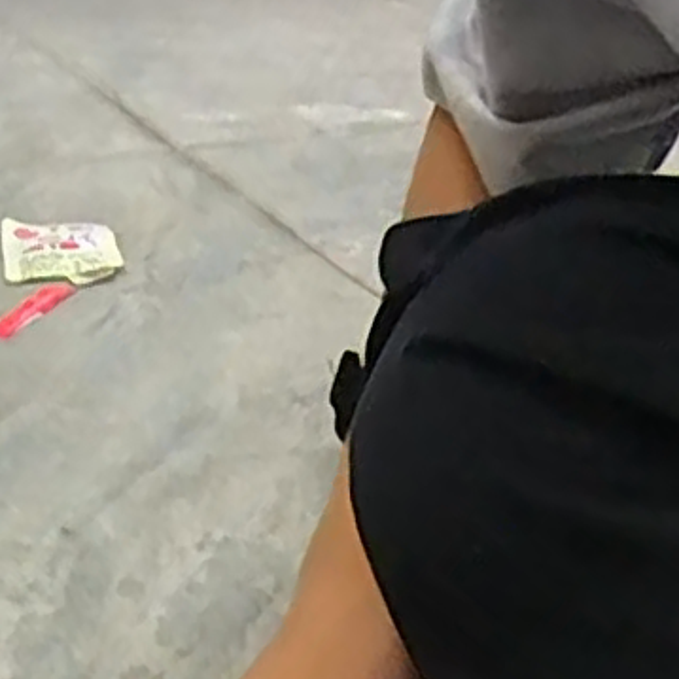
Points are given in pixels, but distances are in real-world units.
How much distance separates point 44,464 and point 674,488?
14.70 inches

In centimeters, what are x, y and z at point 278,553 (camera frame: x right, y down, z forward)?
(-2.8, 9.8, 47.4)

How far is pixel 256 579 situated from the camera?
17.95 inches

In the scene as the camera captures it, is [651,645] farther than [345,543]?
No

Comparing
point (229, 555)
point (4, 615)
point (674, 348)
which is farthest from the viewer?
point (229, 555)

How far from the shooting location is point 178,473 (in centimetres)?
53.2

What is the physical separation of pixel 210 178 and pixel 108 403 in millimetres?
460

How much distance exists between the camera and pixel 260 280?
0.78 metres

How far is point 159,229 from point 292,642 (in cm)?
61.1

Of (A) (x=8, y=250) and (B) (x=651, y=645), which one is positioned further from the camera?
(A) (x=8, y=250)

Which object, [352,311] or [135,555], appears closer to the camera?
[135,555]

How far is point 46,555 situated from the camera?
460 millimetres

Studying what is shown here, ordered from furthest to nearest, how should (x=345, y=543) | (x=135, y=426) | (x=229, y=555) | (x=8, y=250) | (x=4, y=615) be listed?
(x=8, y=250) → (x=135, y=426) → (x=229, y=555) → (x=4, y=615) → (x=345, y=543)

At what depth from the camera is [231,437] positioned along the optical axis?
22.36 inches

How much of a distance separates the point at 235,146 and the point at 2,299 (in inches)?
17.82

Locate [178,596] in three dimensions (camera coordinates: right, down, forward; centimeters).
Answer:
(-7.0, 11.1, 44.2)

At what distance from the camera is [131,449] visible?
55.3cm

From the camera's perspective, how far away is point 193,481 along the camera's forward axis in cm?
52.6

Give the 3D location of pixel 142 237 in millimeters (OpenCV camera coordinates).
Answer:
(-160, -82, 842)

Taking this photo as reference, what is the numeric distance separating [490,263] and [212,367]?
1.309 ft

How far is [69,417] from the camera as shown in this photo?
1.881ft

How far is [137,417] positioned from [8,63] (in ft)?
3.31

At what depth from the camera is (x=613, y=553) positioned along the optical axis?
24.1cm
